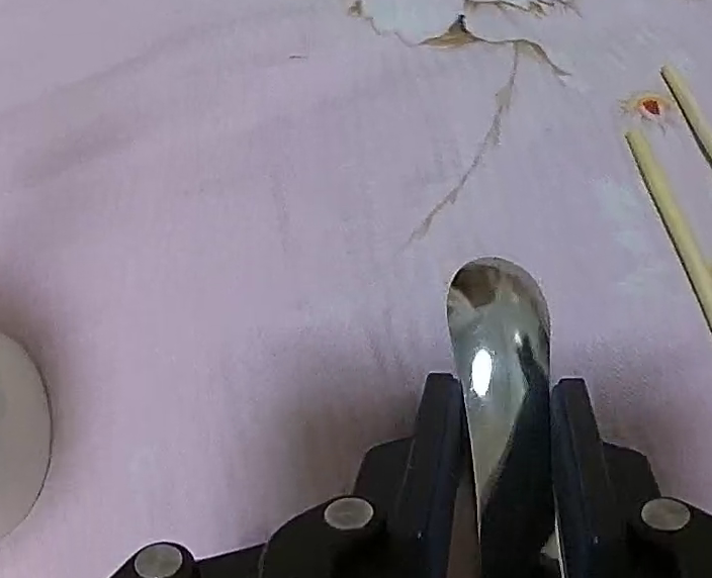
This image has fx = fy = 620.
distance from camera to pixel (316,216) (m)? A rough figure will do. Just the number.
0.14
How far from the camera would you say pixel (328,524) is (m)? A rough figure will do. Just the number.
0.08
Not the pixel distance, the real one: how far is pixel (258,183) from pixel (316,216) (m)? A rough figure will do. Just the number.
0.02
